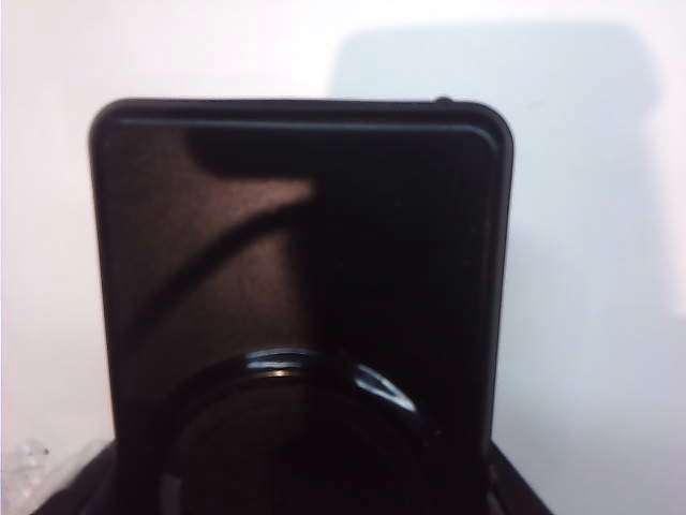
Prompt: Nearer to camera: the spot at (609,384), or the spot at (239,357)?
A. the spot at (609,384)
B. the spot at (239,357)
Response: B. the spot at (239,357)

Prompt: Nearer to camera: the spot at (295,483), or the spot at (570,373)?
A. the spot at (295,483)
B. the spot at (570,373)
Response: A. the spot at (295,483)

Prompt: Nearer to camera: the spot at (649,178), or the spot at (1,297)?
A. the spot at (1,297)
B. the spot at (649,178)
Response: B. the spot at (649,178)

Prompt: camera to the spot at (15,115) distance pls
A. 23.7 inches
B. 3.4 inches
C. 12.4 inches
D. 6.5 inches
Response: D. 6.5 inches

